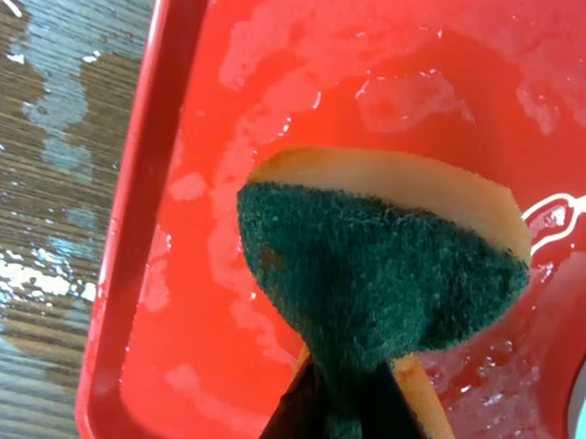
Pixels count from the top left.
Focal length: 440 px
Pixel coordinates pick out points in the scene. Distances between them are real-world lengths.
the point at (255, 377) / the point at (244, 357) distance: 1.3 centimeters
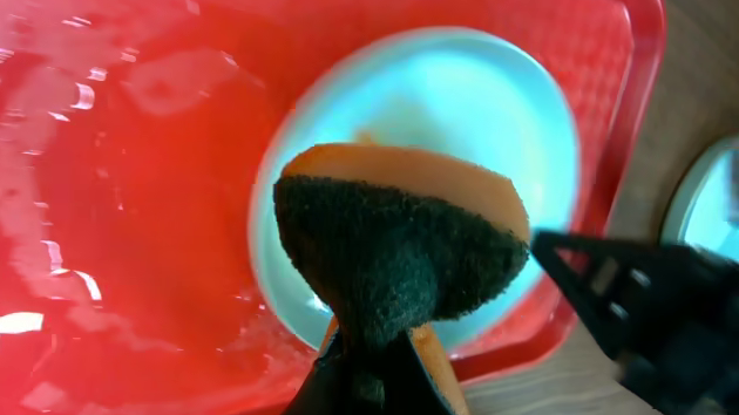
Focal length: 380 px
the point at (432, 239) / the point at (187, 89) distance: 13.5 centimeters
